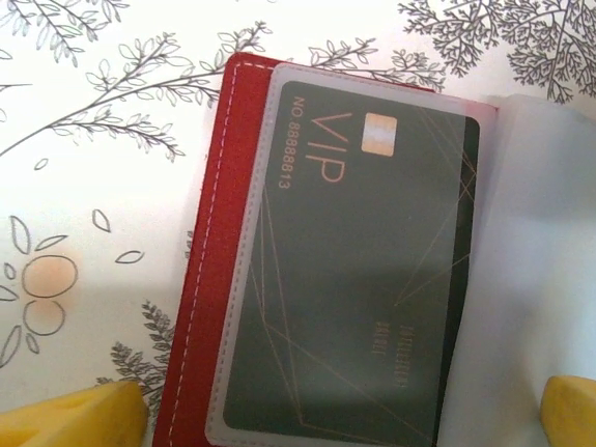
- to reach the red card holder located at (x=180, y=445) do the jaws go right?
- No
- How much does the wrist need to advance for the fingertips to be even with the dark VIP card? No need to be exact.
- Approximately 0.02 m
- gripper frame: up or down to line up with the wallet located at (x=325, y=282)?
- Up
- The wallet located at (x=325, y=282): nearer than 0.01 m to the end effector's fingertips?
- No
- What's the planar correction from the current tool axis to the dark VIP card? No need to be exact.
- 0.00 m right, then 0.02 m up
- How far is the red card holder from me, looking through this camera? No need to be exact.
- Approximately 0.09 m
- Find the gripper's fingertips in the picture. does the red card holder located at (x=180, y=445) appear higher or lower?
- Lower
